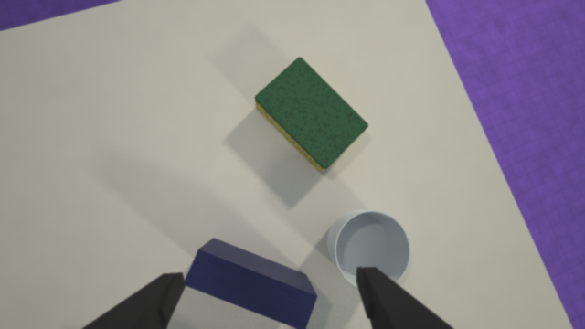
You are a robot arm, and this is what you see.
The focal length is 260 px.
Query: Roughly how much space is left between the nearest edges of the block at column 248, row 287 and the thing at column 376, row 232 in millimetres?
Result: About 27 millimeters.
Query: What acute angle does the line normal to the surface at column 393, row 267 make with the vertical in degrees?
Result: About 87 degrees.
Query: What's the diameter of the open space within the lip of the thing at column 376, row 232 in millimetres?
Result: About 68 millimeters.
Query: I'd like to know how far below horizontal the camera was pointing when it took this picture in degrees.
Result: About 81 degrees.
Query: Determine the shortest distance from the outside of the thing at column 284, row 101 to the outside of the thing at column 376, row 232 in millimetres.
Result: About 48 millimeters.
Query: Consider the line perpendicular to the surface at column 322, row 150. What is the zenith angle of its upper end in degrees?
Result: About 0 degrees.
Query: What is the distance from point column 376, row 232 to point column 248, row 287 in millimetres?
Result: About 144 millimeters.
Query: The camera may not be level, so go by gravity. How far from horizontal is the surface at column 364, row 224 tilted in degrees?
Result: About 0 degrees.
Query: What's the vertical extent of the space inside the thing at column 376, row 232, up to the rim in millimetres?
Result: About 38 millimeters.
